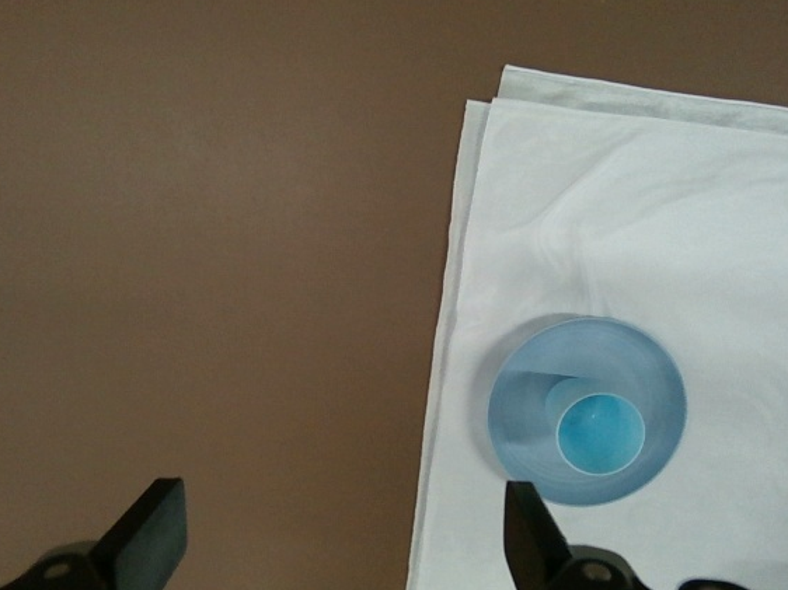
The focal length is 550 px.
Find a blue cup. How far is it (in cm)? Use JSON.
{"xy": [600, 433], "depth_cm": 52.1}
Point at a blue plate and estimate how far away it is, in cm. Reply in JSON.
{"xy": [527, 401], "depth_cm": 55.5}
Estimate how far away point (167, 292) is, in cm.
55.7
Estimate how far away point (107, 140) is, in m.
0.536
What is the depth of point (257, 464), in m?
0.582
